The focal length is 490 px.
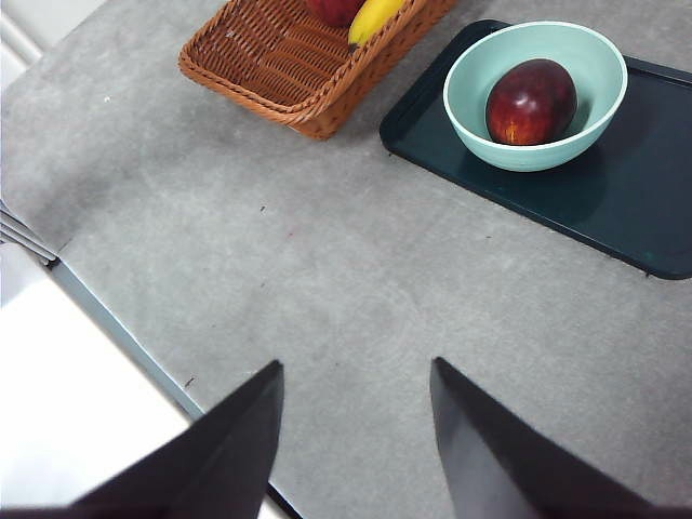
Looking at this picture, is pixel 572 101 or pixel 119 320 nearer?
pixel 572 101

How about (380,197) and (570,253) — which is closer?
(570,253)

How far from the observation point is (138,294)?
429 mm

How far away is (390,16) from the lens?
418 mm

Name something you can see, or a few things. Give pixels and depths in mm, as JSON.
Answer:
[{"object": "bowl", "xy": [476, 81], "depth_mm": 386}]

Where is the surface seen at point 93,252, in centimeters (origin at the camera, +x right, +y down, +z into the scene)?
(-25.1, -0.5, 47.0)

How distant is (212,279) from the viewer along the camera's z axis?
0.414 metres

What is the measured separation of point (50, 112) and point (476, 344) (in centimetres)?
59.5

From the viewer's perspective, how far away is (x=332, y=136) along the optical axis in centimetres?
45.4

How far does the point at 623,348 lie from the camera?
0.298 meters

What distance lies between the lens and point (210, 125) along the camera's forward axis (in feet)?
1.679

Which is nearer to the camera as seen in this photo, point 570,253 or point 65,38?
point 570,253

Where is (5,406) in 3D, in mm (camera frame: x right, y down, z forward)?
(-295, 125, 412)

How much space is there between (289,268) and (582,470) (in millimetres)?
335

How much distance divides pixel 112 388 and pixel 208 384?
8.6cm

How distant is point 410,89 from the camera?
44.8 centimetres

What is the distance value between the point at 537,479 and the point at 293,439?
0.282 metres

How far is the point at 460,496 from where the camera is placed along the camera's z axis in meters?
0.099
